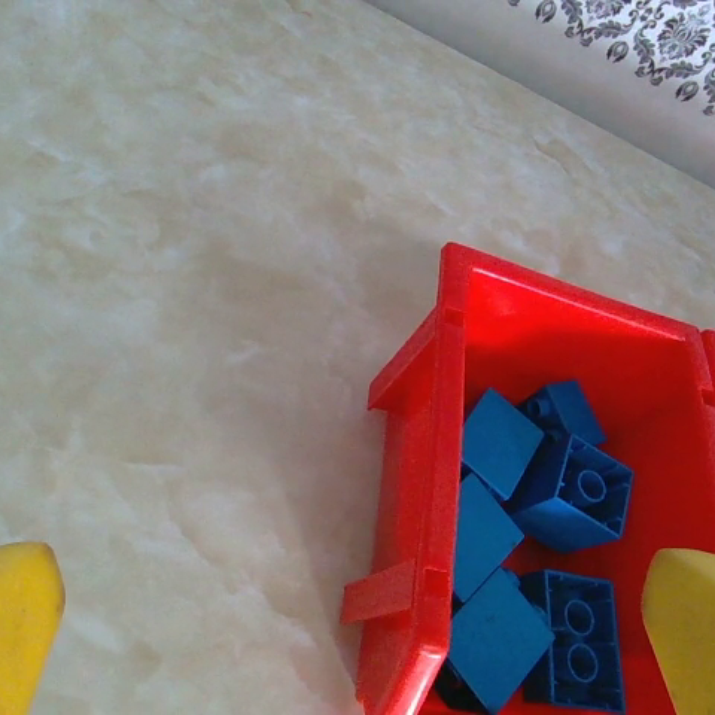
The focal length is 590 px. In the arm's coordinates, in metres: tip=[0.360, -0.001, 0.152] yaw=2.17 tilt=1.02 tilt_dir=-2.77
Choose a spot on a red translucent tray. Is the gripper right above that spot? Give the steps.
Red translucent tray: pixel (511, 328)
Where the gripper would land: (215, 643)
Error right in the image ≈ 0.100 m
Error up in the image ≈ 0.120 m
Image right, in the arm's axes = (cos(yaw), sin(yaw)) = (cos(2.17), sin(2.17)) = (-0.564, 0.826)
Image up, in the arm's axes = (-sin(yaw), cos(yaw)) = (-0.826, -0.564)
Move = error right * image right + error up * image up = 0.100 * (-0.564, 0.826) + 0.120 * (-0.826, -0.564) = (-0.156, 0.015) m
New position = tip + move = (0.360, -0.001) + (-0.156, 0.015) = (0.204, 0.014) m
Length of the move = sqrt((-0.156)^2 + 0.015^2) = 0.157 m
Lined up (within 0.02 m)? 0.157 >= 0.02, so no
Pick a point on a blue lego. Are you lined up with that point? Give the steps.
Blue lego: pixel (501, 440)
Where the gripper would land: (215, 643)
Error right in the image ≈ 0.103 m
Error up in the image ≈ 0.078 m
Image right, in the arm's axes = (cos(yaw), sin(yaw)) = (cos(2.17), sin(2.17)) = (-0.564, 0.826)
Image up, in the arm's axes = (-sin(yaw), cos(yaw)) = (-0.826, -0.564)
Move = error right * image right + error up * image up = 0.103 * (-0.564, 0.826) + 0.078 * (-0.826, -0.564) = (-0.123, 0.041) m
New position = tip + move = (0.360, -0.001) + (-0.123, 0.041) = (0.237, 0.040) m
Length of the move = sqrt((-0.123)^2 + 0.041^2) = 0.130 m
Lined up (within 0.02 m)? 0.130 >= 0.02, so no
